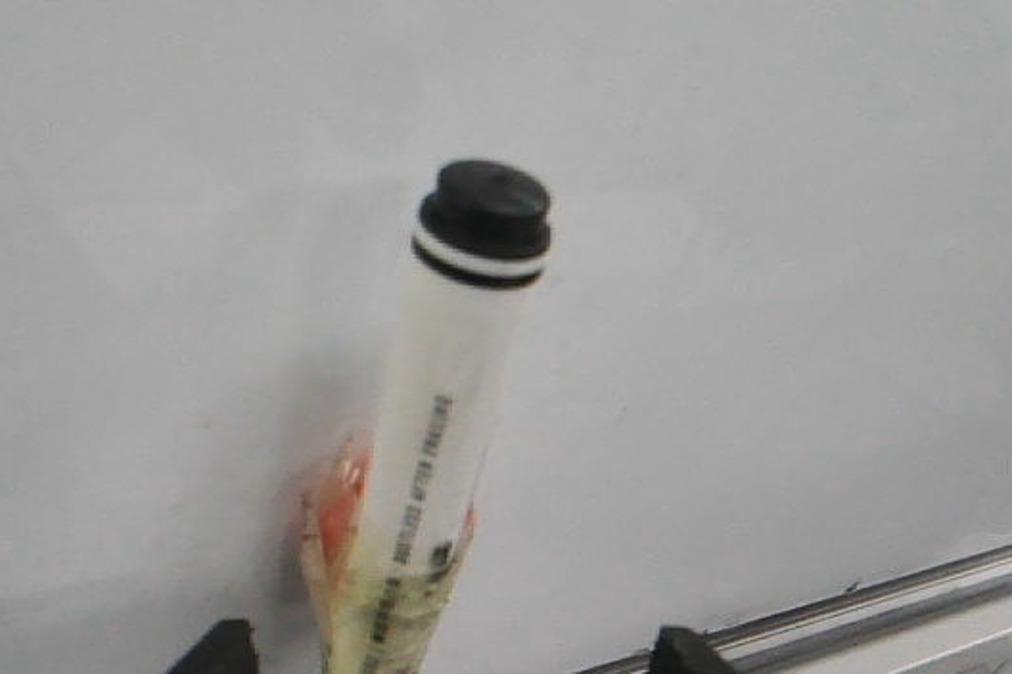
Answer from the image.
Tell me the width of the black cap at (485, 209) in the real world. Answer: roughly 1.3 cm
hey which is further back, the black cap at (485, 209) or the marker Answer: The farther one is the marker.
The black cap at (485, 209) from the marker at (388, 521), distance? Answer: The distance is about 4.7 cm.
